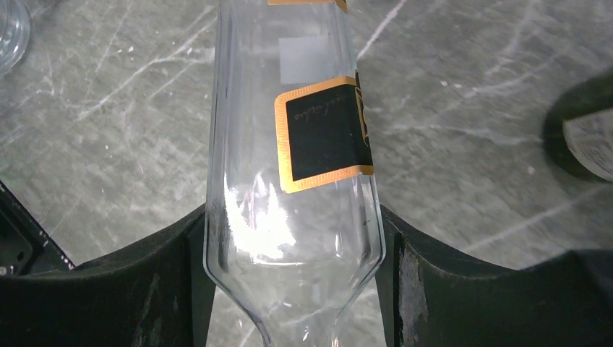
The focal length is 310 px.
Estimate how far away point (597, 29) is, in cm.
23.0
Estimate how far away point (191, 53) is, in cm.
30.1
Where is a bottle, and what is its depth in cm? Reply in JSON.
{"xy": [294, 246], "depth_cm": 10.5}
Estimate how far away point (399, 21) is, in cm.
26.0
